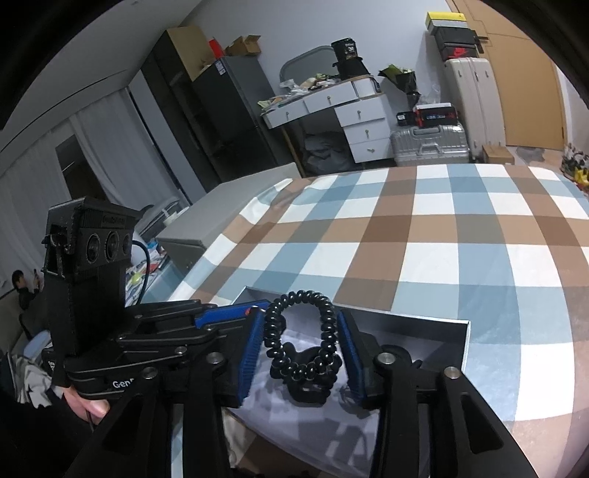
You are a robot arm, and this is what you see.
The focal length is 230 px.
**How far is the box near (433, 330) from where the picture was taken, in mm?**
~113 millimeters

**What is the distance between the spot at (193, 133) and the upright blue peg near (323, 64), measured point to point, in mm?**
Not in the image

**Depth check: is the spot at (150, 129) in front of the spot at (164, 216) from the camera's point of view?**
Nope

